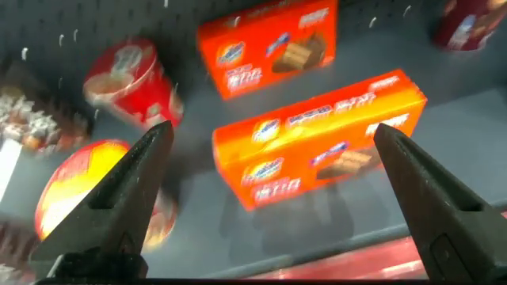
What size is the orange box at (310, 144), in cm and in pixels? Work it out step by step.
Real size ~ 17.6 cm
Endpoints: (221, 174), (422, 108)
Size in pixels = sqrt((422 - 221)**2 + (174 - 108)**2) = 212 px
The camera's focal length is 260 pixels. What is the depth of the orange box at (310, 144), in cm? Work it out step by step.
Depth = focal length * real size / size in pixels = 260 * 17.6 / 212 = 21.6 cm
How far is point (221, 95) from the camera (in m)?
0.404
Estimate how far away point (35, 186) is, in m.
0.397
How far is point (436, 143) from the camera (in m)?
0.291
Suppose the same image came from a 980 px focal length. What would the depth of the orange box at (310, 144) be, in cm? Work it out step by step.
Depth = focal length * real size / size in pixels = 980 * 17.6 / 212 = 81.4 cm
